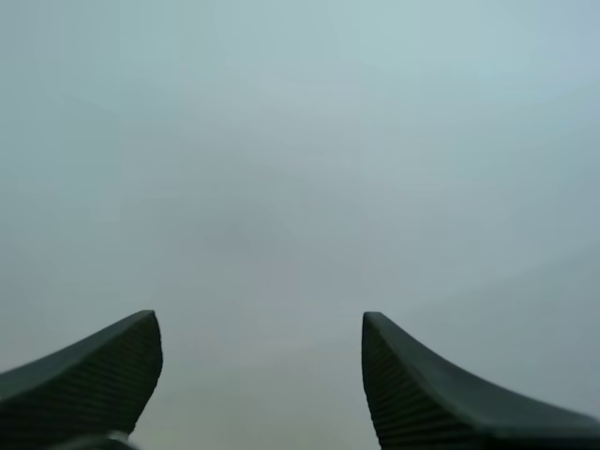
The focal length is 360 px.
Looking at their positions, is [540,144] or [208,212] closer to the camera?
[540,144]

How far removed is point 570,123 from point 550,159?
0.030 meters

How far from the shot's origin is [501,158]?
29.7 centimetres

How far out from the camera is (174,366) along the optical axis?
0.437 m

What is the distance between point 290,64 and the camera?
298 mm

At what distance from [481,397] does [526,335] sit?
34.8 centimetres

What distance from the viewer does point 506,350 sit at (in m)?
0.357

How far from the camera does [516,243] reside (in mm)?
319

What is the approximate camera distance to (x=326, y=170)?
0.323 metres

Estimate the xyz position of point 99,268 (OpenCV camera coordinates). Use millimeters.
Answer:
(-226, 45, 403)

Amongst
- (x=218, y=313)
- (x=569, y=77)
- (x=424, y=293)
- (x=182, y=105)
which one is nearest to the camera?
(x=569, y=77)

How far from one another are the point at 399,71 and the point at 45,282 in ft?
1.466

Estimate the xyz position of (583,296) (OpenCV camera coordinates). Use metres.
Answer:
(0.255, 0.062, 0.326)

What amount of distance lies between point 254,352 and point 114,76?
0.312m

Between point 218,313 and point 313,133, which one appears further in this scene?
point 218,313

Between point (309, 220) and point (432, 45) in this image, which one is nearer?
point (432, 45)

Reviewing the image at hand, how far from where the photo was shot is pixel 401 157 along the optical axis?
1.014 feet

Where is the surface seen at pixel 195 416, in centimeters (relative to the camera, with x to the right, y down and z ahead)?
(-13.8, 24.2, 46.4)

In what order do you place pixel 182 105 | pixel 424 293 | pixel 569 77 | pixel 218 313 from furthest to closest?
1. pixel 218 313
2. pixel 424 293
3. pixel 182 105
4. pixel 569 77

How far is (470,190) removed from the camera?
30.9 cm

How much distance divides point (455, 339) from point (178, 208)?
1.002ft

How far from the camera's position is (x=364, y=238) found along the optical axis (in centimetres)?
34.0

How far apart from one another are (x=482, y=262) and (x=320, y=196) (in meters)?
0.160
